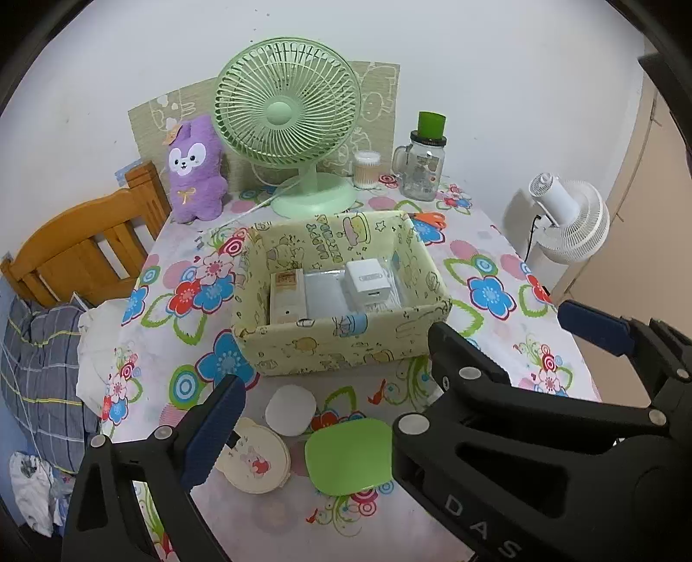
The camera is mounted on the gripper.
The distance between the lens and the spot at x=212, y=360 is 29.3 cm.
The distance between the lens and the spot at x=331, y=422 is 25.5 cm.
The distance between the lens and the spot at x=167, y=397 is 25.7 cm.
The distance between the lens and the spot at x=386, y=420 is 25.6 cm.
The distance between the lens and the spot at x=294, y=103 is 26.5 cm.
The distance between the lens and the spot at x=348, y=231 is 32.2 cm.
